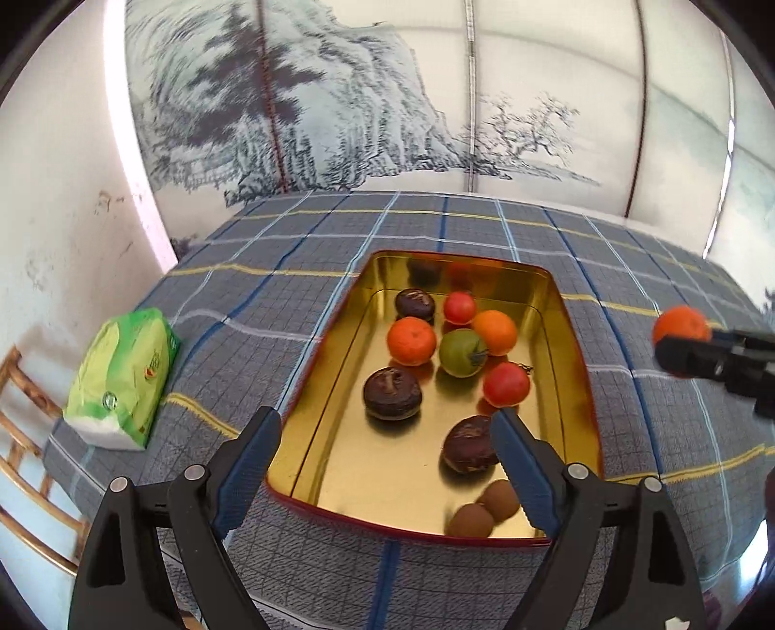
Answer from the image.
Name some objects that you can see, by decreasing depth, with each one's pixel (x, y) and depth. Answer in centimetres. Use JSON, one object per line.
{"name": "dark brown mushroom", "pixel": [417, 303], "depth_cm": 26.5}
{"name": "red tomato", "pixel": [459, 307], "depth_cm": 25.4}
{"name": "green fruit", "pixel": [463, 353], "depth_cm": 20.8}
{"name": "dark brown mushroom", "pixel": [390, 393], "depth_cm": 19.0}
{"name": "red tomato", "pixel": [508, 384], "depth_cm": 18.9}
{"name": "gold rectangular tray", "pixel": [332, 457], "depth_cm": 18.3}
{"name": "dark brown mushroom", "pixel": [467, 448], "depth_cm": 15.6}
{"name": "brown ball", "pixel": [499, 498], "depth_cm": 13.6}
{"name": "brown ball", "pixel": [472, 520], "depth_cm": 13.0}

